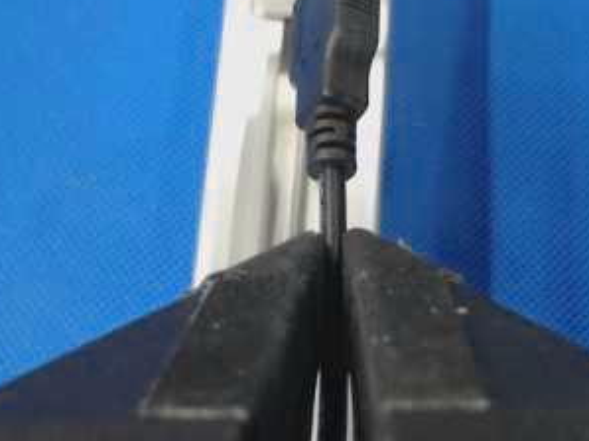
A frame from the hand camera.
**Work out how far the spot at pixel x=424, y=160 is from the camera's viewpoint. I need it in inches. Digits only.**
9.7

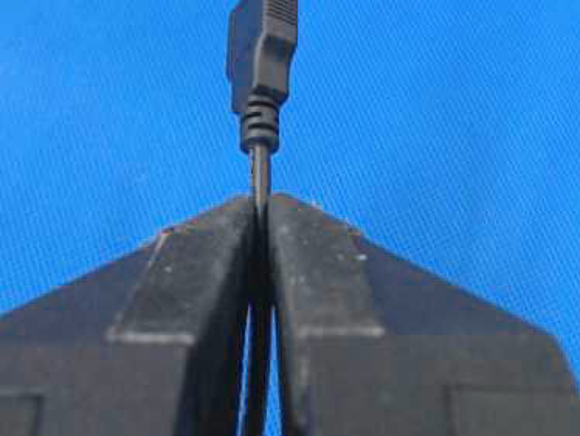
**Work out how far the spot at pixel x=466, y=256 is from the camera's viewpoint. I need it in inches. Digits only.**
9.1

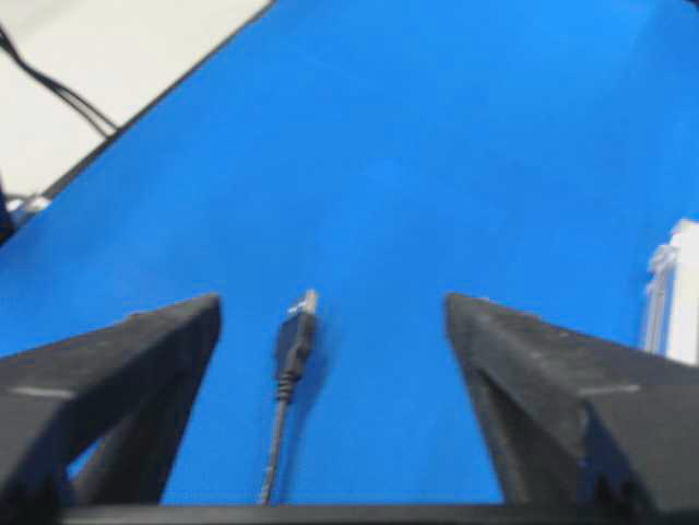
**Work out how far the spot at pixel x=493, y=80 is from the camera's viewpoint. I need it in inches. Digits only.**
16.8

